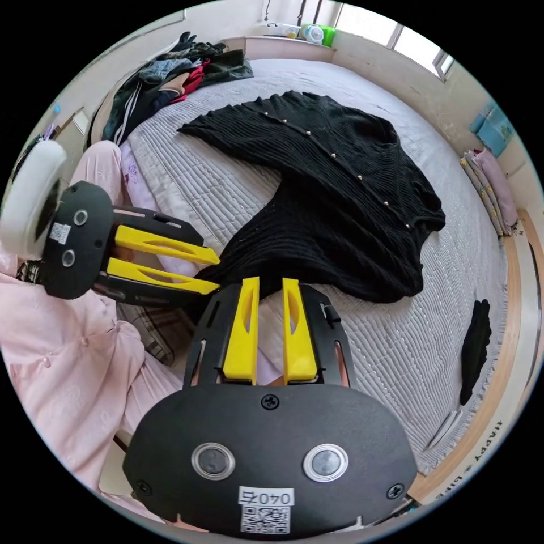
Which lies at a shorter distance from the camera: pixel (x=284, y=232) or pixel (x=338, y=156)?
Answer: pixel (x=284, y=232)
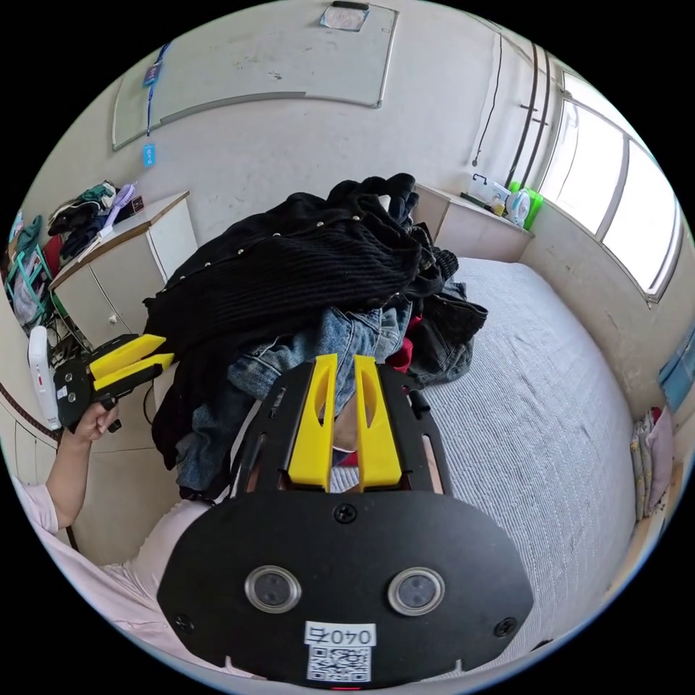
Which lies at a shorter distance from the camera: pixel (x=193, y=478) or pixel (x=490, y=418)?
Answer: pixel (x=193, y=478)
